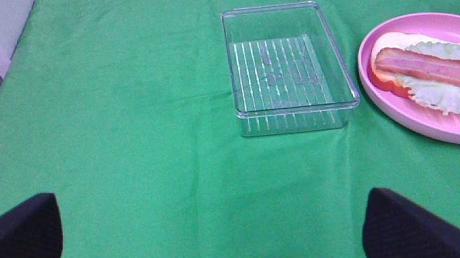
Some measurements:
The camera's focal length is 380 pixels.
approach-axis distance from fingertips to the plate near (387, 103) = 303 millimetres
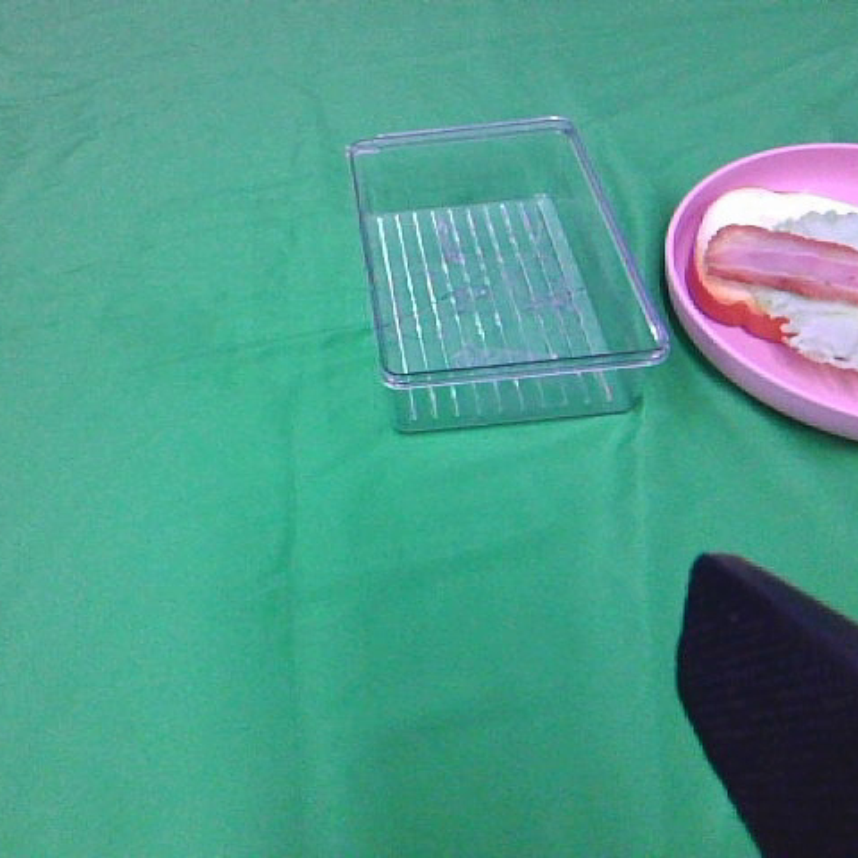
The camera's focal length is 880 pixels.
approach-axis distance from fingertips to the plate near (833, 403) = 272 millimetres
